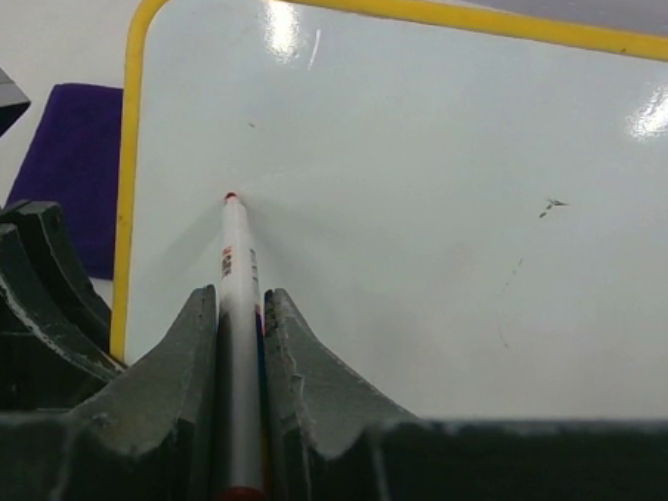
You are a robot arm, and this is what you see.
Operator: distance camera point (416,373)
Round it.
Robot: About 22cm.
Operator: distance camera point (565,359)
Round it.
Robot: About 21cm.
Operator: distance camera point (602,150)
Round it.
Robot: About 18cm.
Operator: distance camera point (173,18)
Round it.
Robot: About 19cm.
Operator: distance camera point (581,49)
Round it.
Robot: About 17cm.
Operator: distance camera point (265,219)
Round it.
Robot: About 22cm.
